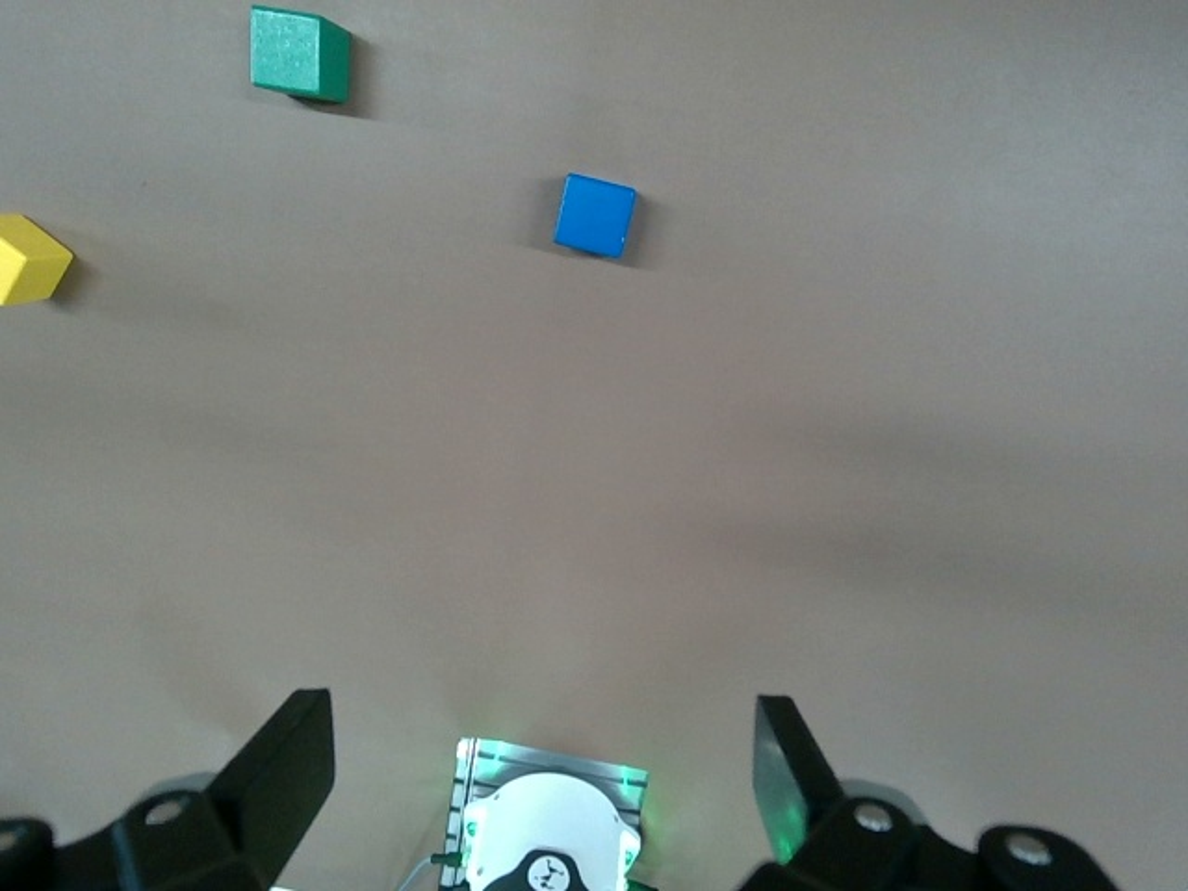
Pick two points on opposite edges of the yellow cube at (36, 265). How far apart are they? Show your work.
Actual size ≈ 6.0 cm
Edges: (36, 225), (36, 299)
Size in the image = 299 - 225 = 74 px
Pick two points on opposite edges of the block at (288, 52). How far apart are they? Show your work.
Actual size ≈ 6.6 cm
Edges: (251, 47), (350, 62)
Size in the image = sqrt((350 - 251)^2 + (62 - 47)^2) = 100 px
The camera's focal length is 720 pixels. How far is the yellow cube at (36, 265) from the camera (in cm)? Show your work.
Distance from the camera = focal length * actual size / size in the image = 720 * 6.0 / 74 = 58.4 cm
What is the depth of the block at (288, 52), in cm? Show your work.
Distance from the camera = focal length * actual size / size in the image = 720 * 6.6 / 100 = 47.5 cm
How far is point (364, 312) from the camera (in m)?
0.595
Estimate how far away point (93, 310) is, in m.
0.607
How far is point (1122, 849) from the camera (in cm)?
73.5
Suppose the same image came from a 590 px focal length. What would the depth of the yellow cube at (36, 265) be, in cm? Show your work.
Distance from the camera = focal length * actual size / size in the image = 590 * 6.0 / 74 = 47.8 cm
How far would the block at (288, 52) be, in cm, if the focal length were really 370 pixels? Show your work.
Distance from the camera = focal length * actual size / size in the image = 370 * 6.6 / 100 = 24.4 cm
